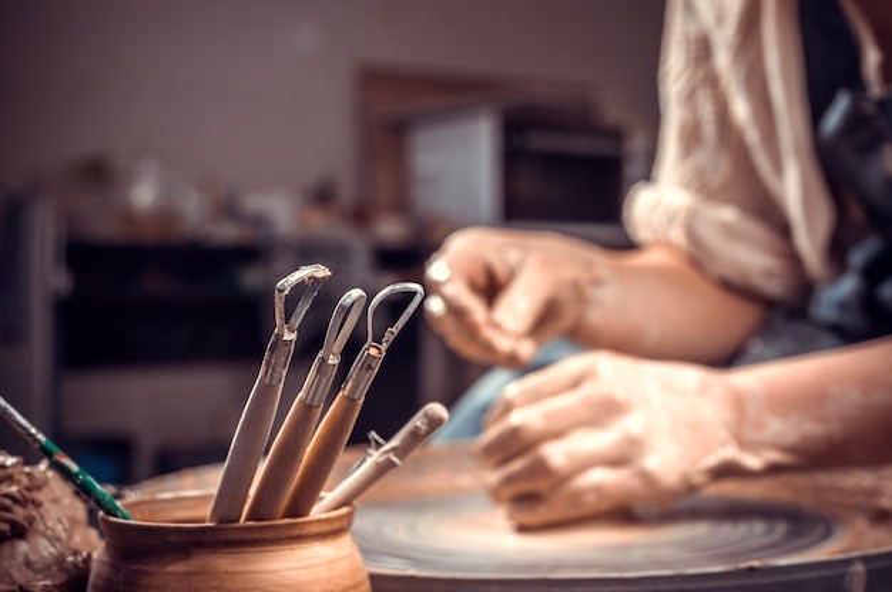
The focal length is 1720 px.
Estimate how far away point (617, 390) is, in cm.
114.6
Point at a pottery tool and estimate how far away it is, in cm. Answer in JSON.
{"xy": [262, 397], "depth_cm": 74.0}
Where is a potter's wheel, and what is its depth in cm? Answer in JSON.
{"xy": [584, 544], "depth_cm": 110.9}
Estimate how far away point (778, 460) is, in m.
1.220
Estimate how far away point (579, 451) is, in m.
1.127
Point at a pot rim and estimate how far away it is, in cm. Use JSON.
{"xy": [218, 530], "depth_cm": 74.0}
